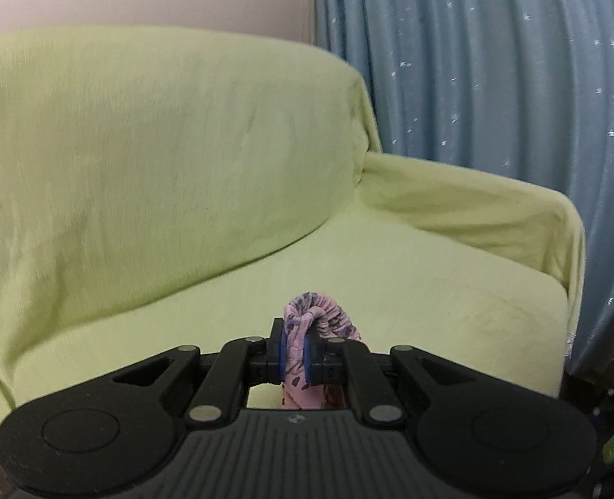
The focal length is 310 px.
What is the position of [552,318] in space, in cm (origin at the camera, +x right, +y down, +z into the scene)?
(39.0, 10.3, 36.8)

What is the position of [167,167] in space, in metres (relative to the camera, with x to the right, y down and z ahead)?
(-0.183, -0.110, 0.371)

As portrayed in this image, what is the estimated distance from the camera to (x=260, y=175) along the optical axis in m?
0.499

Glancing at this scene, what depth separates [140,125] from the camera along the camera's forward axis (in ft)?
1.082

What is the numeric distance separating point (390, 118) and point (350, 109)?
14.2 centimetres

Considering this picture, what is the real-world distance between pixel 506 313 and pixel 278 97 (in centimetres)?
51.3

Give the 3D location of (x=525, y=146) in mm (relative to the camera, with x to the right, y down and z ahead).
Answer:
(575, -274, 639)

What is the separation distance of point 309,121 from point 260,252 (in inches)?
10.84

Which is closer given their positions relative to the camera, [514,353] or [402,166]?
[514,353]

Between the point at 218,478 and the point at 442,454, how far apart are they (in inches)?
1.62

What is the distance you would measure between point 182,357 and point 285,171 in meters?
0.489

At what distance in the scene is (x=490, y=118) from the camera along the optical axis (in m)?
0.679

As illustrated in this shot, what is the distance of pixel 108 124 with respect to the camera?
298mm

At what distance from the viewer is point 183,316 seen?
38.5cm

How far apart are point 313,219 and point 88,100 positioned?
1.554ft

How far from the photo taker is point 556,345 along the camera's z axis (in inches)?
12.35

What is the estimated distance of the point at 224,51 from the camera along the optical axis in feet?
1.337

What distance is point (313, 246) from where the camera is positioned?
0.591 meters

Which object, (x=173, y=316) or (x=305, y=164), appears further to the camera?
(x=305, y=164)

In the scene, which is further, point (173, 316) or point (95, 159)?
point (173, 316)

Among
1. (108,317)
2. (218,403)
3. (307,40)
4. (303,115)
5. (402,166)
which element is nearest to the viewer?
(218,403)

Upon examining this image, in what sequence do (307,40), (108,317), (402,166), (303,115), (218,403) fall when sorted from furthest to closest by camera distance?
(307,40) → (402,166) → (303,115) → (108,317) → (218,403)

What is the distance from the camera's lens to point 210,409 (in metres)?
0.061
